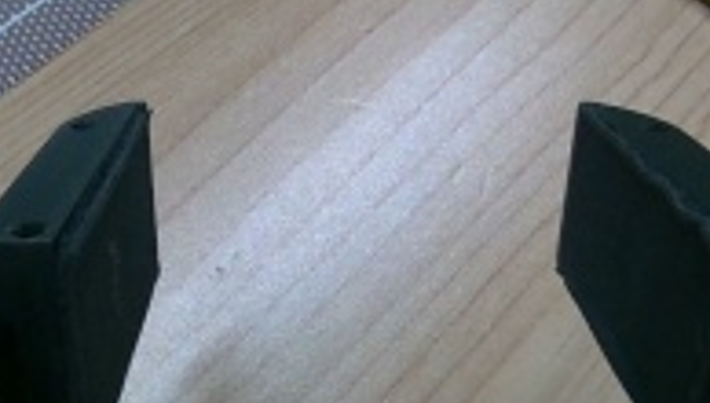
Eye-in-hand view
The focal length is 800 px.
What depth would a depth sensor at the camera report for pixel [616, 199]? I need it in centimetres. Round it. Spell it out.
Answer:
nine centimetres
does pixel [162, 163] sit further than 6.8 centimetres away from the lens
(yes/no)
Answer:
yes
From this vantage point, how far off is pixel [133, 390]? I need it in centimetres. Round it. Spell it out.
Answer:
fourteen centimetres
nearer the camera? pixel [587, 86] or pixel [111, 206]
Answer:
pixel [111, 206]
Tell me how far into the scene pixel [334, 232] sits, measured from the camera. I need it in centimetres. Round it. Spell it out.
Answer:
fifteen centimetres
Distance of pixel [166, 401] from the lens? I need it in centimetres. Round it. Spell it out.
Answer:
fourteen centimetres
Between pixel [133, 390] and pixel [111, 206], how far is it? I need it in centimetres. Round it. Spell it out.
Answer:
six centimetres
